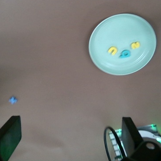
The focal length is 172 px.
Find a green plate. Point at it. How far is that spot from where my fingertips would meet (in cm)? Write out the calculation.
Where the fingertips would meet: at (73, 120), depth ≈ 16.4 cm
Green plate: at (97, 35), depth ≈ 52.2 cm
Ahead = object depth − fingertip depth = 52.2 − 16.4 = 35.8 cm
Right of the fingertips ≈ 5.1 cm
Down from the fingertips ≈ -12.8 cm
Total distance = √(ahead² + right² + down²) = √(35.8² + 5.1² + (-12.8)²) = 38.4 cm
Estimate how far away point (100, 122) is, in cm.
70.1
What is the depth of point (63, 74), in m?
0.604
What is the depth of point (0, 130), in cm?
12.4
